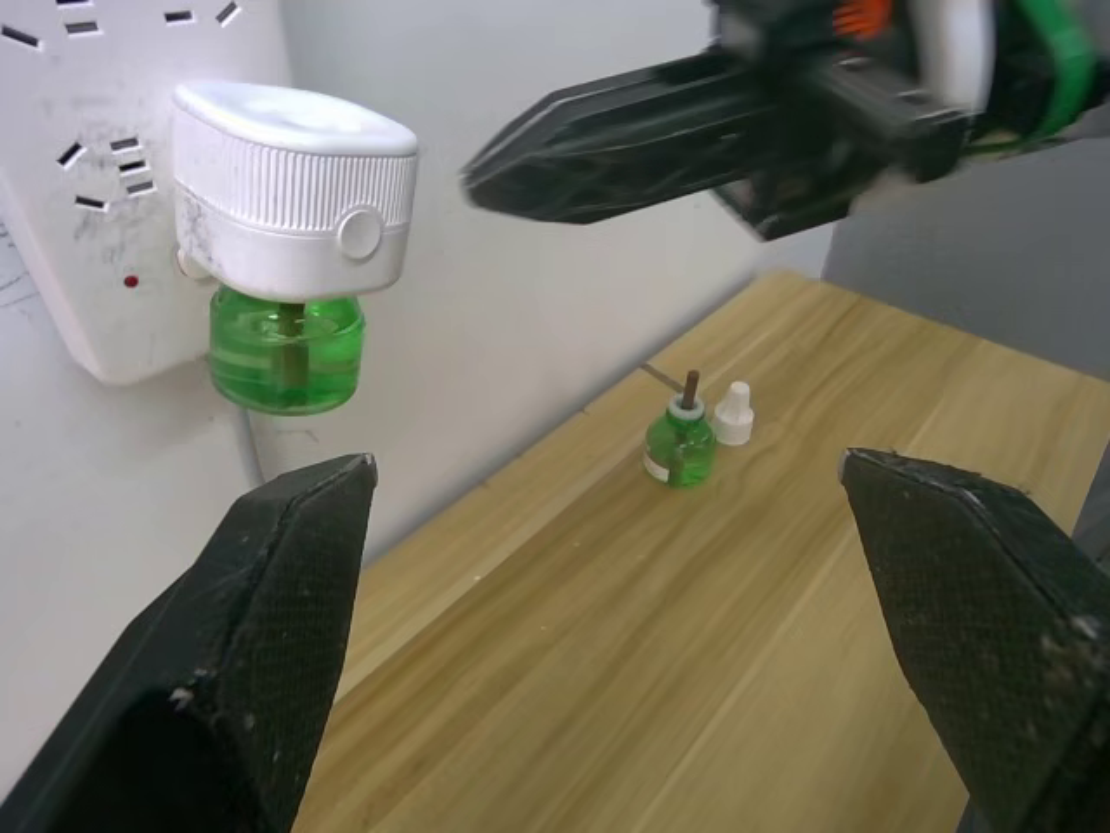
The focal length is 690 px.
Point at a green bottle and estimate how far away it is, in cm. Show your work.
Position in the image: (287, 360)
Edges: (210, 346), (360, 361)
Size in pixels = √((360 − 210)² + (361 − 346)²) = 151 px
Real size ≈ 3.7 cm
Depth = focal length × real size / size in pixels = 690 × 3.7 / 151 = 16.9 cm
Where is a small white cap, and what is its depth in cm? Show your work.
Position in the image: (734, 417)
Edges: (732, 384), (732, 445)
Size in pixels = 445 − 384 = 61 px
Real size ≈ 4.2 cm
Depth = focal length × real size / size in pixels = 690 × 4.2 / 61 = 47.5 cm
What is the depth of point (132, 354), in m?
0.201
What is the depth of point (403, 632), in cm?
37.2
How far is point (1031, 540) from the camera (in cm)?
6.9
